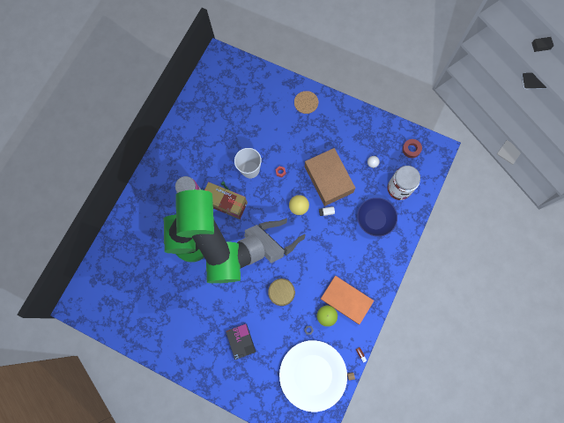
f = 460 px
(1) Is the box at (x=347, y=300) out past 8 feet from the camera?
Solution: no
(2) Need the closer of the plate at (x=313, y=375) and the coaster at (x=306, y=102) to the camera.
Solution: the plate
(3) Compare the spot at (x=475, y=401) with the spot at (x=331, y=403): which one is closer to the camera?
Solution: the spot at (x=331, y=403)
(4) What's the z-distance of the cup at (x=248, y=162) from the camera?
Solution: roughly 5 feet
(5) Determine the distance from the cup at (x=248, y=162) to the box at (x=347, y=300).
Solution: roughly 2 feet
